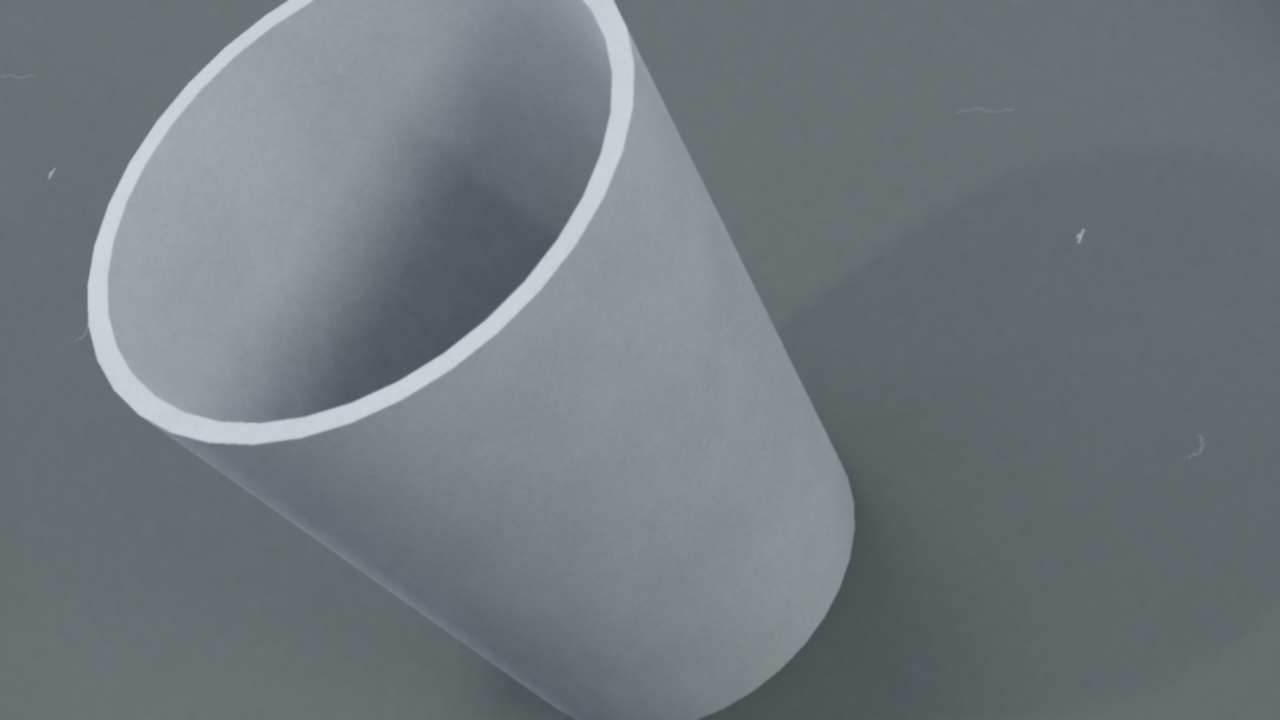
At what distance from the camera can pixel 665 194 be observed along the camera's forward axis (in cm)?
38.8

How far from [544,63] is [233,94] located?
1.66 inches

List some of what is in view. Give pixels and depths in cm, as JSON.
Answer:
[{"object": "cup", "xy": [553, 434], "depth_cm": 38.4}]

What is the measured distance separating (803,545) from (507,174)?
6.6cm

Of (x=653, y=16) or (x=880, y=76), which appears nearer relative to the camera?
(x=880, y=76)

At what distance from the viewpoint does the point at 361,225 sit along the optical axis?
17.37 inches

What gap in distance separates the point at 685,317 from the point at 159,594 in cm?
14.7

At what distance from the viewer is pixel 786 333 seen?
1.565 feet

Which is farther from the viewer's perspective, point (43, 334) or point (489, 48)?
point (43, 334)

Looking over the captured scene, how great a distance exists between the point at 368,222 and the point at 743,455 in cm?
6.7

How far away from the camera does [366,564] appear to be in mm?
410

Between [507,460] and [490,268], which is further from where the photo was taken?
[490,268]

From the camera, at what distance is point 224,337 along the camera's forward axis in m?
0.425

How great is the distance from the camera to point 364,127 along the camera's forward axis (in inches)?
17.10

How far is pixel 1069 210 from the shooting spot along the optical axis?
18.30 inches

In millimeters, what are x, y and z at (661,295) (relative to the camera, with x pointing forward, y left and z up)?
(388, -3, 8)

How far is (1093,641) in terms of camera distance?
0.419 m

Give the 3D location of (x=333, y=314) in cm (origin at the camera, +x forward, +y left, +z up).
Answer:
(44.2, 4.3, 0.6)
